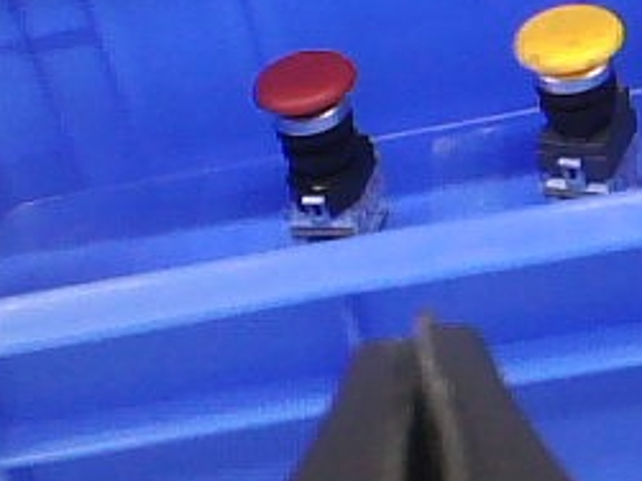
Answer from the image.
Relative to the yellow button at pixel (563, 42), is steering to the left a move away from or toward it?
Away from.
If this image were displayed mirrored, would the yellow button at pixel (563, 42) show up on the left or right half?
Left.
